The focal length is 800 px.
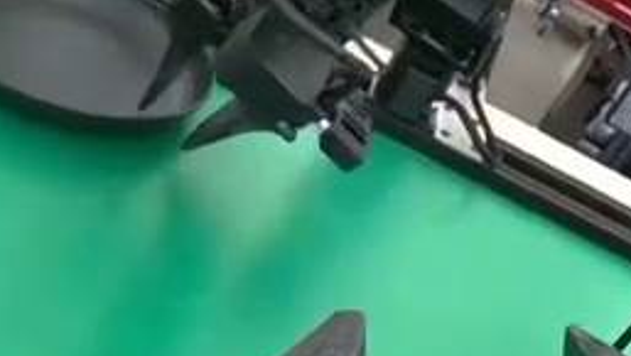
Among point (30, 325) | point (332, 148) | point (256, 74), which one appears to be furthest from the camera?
point (332, 148)

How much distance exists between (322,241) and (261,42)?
142 mm

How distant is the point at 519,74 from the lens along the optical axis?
3166 millimetres

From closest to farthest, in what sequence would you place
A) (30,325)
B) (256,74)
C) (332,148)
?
(30,325) < (256,74) < (332,148)

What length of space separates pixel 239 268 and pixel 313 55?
0.12 m

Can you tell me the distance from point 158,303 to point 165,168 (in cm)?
11.1

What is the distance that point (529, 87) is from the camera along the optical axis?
122.37 inches

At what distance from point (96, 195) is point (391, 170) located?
9.66 inches

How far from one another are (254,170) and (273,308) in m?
0.12

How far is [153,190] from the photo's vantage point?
460 mm

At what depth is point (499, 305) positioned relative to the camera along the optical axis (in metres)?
0.52

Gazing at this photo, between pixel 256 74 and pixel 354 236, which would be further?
pixel 354 236

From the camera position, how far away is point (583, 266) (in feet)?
2.04

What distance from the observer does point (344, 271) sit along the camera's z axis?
478 millimetres

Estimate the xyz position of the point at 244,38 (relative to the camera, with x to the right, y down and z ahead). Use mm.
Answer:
(-35, -70, 404)

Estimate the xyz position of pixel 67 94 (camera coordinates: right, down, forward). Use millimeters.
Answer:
(-148, -50, 491)

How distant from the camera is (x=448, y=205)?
0.60m

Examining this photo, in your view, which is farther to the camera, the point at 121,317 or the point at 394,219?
the point at 394,219

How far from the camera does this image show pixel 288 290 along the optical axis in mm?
441

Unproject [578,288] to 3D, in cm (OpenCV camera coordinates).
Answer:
(20.1, 8.4, 59.0)

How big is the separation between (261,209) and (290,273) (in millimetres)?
55

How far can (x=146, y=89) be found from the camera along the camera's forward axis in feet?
1.74

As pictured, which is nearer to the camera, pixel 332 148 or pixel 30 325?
pixel 30 325
